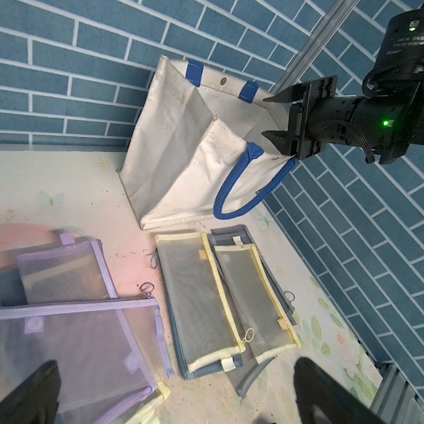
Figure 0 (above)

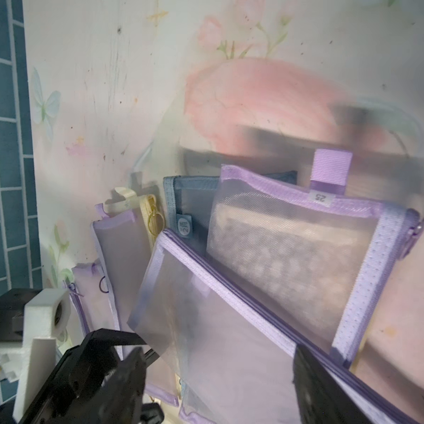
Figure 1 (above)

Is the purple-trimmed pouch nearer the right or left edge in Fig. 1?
right
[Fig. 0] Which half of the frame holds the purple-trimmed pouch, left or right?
left
